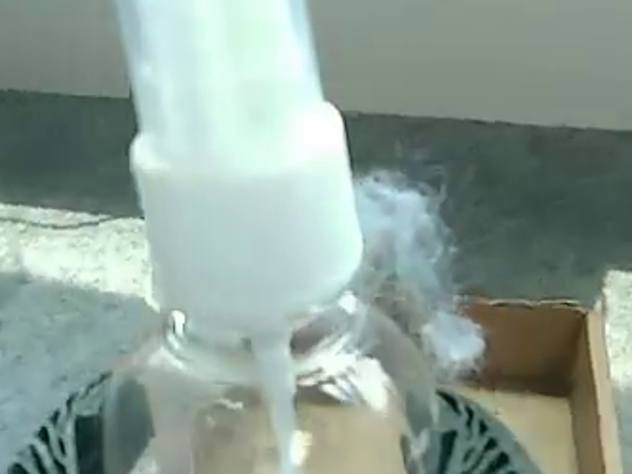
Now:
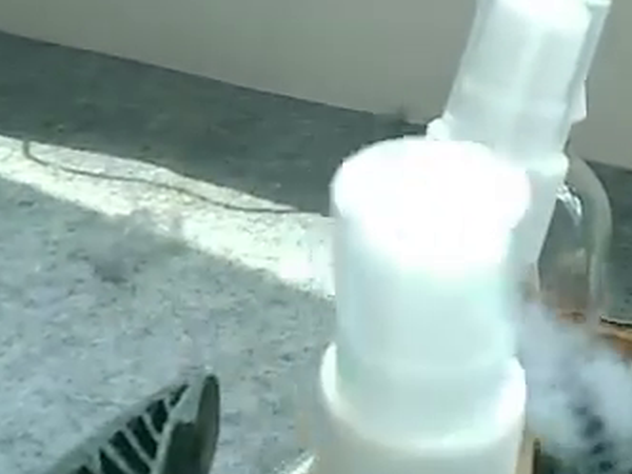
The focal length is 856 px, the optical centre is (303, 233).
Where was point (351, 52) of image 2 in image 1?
[124, 53]
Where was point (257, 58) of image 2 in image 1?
[46, 67]
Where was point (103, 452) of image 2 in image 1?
on the gripper
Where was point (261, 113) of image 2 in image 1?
[63, 120]
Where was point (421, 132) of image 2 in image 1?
hidden
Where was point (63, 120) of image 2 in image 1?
out of view
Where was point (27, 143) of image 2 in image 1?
out of view
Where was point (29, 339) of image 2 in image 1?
out of view
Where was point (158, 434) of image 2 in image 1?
on the gripper
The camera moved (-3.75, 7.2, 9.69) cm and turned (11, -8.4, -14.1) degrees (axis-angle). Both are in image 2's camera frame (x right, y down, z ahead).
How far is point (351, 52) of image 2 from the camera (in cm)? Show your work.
In image 1: (124, 53)
Lens distortion: small
With the camera's turn undone = (124, 53) rotated by (-11, 8.4, 14.1) degrees = (281, 199)
Disparity in y = 199 − 52 = 147 px
Pixels from centre = 199 − 233 = -34 px
Depth = (focal length × move down − pixels from centre × move ahead) / disparity = (856 × 7.2 − (-34) × 9.69) / 147 = (6163.2 − (-329.46)) / 147 = 6492.66 / 147 = 44.2 cm
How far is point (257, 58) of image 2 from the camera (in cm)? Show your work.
In image 1: (46, 67)
Lens distortion: small
With the camera's turn undone = (46, 67) rotated by (-11, 8.4, 14.1) degrees = (207, 195)
Disparity in y = 195 − 58 = 137 px
Pixels from centre = 195 − 233 = -38 px
Depth = (focal length × move down − pixels from centre × move ahead) / disparity = (856 × 7.2 − (-38) × 9.69) / 137 = (6163.2 − (-368.22)) / 137 = 6531.42 / 137 = 47.7 cm
